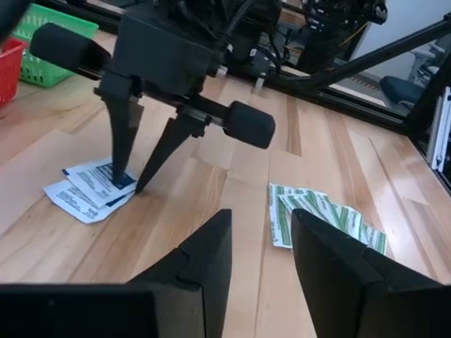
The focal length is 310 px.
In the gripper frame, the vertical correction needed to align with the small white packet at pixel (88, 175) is 35 mm down.
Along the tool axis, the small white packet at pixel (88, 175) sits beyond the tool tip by 144 mm.
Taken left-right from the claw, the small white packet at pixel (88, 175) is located 136 mm left.
